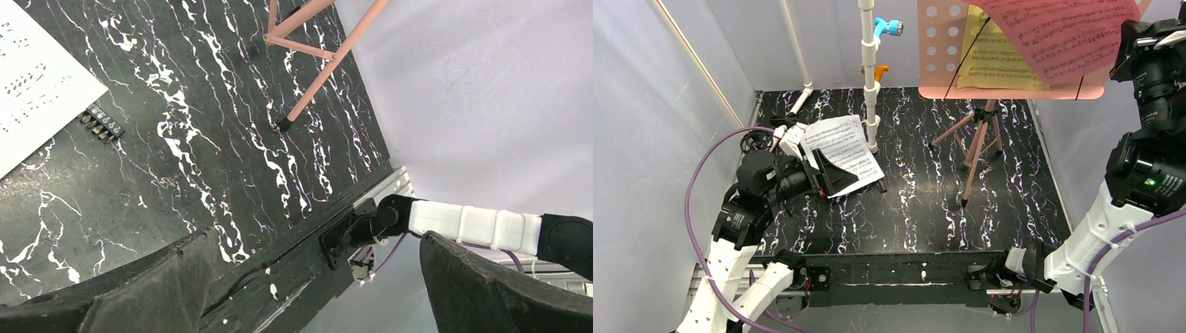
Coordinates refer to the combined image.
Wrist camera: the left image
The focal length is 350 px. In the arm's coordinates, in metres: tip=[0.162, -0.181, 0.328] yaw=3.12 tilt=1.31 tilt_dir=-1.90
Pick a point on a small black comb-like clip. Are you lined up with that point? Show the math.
Small black comb-like clip: at (101, 123)
Where the gripper would land if lowered vertically: (86, 269)
Error right in the image ≈ -0.016 m (as if seen from straight overhead; perspective puts the point's pixel right of the landing spot)
Error up in the image ≈ 0.156 m
Image right, in the arm's axes = (cos(yaw), sin(yaw)) = (cos(3.12), sin(3.12)) = (-1.000, 0.022)
Image up, in the arm's axes = (-sin(yaw), cos(yaw)) = (-0.022, -1.000)
Move = error right · image right + error up · image up = -0.016 · (-1.000, 0.022) + 0.156 · (-0.022, -1.000) = (0.013, -0.156) m
Target = tip + move = (0.162, -0.181) + (0.013, -0.156) = (0.175, -0.337) m
Distance to move = √(0.013² + (-0.156)²) = 0.157 m
Lined up (within 0.02 m)? 0.157 ≥ 0.02, so no
